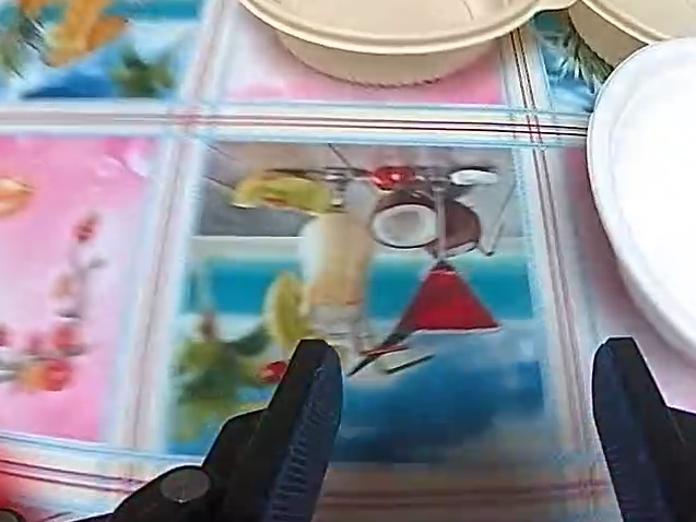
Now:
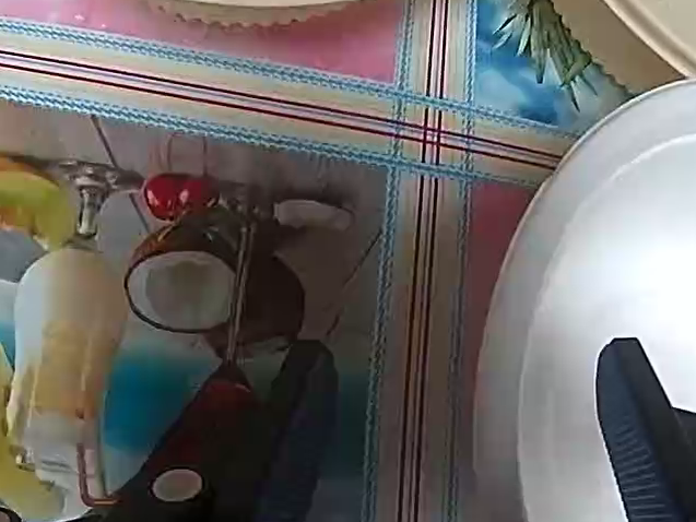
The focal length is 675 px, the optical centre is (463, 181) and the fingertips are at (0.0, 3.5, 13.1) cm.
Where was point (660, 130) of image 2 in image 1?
[648, 71]
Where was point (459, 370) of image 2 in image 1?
[582, 252]
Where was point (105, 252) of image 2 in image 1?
[353, 212]
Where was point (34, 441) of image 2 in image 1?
[322, 323]
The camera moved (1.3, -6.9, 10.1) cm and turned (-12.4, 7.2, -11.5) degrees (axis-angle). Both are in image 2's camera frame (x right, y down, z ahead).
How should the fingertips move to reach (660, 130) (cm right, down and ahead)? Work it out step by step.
Same point in image 1: (648, 71)
Lens distortion: small
Without the rotation = (648, 71) rotated by (12.4, -7.2, 11.5) degrees = (600, -48)
Parallax in y = -48 - 130 = -178 px
Pixels from centre = -48 - 181 = -229 px
Depth = (focal length × move down - pixels from centre × move ahead) / parallax = (675 × (-6.9) - (-229) × 10.1) / (-178) = (-4657.5 - (-2312.9)) / (-178) = -2344.6 / (-178) = 13.2 cm
Right of the camera = (x - centre x) × depth / focal length = (660 - 463) × 13.2 / 675 = 3.9 cm
Down from the camera = (y - centre y) × depth / focal length = (130 - 181) × 13.2 / 675 = -1.0 cm
From the fingertips = (right, down, depth) - fingertips = (3.9, -1.0, 13.2) - (0.0, 3.5, 13.1) = (3.9, -4.5, 0.1) cm
Is that point where the fingertips would close? no
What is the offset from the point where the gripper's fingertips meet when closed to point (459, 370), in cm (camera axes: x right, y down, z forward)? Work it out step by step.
Same point in image 1: (582, 252)
Lens distortion: small
Without the rotation = (582, 252) rotated by (12.4, -7.2, 11.5) degrees = (494, 120)
Parallax in y = 120 - 370 = -250 px
Pixels from centre = 120 - 181 = -61 px
Depth = (focal length × move down - pixels from centre × move ahead) / parallax = (675 × (-6.9) - (-61) × 10.1) / (-250) = (-4657.5 - (-616.1)) / (-250) = -4041.4 / (-250) = 16.2 cm
Right of the camera ≈ -0.1 cm
Down from the camera ≈ 4.7 cm
From the fingertips = (right, down, depth) - fingertips = (-0.1, 4.7, 16.2) - (0.0, 3.5, 13.1) = (-0.1, 1.2, 3.1) cm
Is that point where the fingertips would close? no
